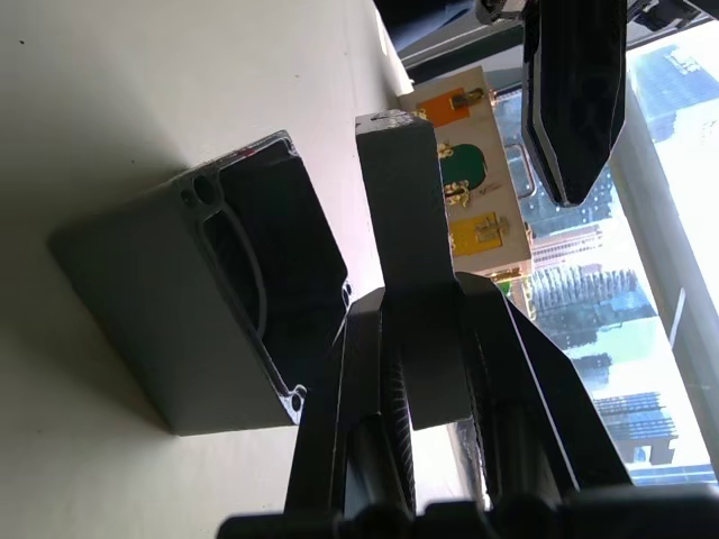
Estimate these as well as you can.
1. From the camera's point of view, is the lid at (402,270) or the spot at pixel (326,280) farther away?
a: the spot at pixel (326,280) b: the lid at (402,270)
a: the spot at pixel (326,280)
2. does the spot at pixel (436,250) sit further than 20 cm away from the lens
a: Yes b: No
b: No
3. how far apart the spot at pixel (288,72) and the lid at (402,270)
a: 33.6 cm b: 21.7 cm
b: 21.7 cm
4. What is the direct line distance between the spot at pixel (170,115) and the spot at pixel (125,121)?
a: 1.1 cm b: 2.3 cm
b: 2.3 cm
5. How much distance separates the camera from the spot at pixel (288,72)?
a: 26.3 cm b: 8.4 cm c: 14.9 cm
a: 26.3 cm
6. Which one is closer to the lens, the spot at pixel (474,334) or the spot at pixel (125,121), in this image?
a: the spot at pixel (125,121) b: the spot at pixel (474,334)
b: the spot at pixel (474,334)
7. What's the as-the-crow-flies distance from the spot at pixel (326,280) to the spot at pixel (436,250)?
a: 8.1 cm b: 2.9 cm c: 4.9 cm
a: 8.1 cm
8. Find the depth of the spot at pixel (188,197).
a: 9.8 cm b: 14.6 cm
a: 9.8 cm
